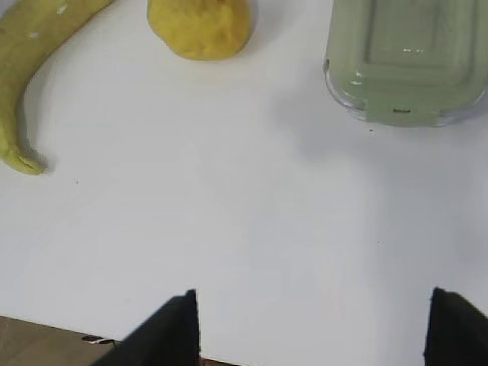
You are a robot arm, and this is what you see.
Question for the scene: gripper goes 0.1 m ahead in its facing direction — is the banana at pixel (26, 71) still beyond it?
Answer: yes
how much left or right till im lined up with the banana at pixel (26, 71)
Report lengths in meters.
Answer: left 0.221 m
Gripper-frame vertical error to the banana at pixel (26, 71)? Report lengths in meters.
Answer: up 0.019 m
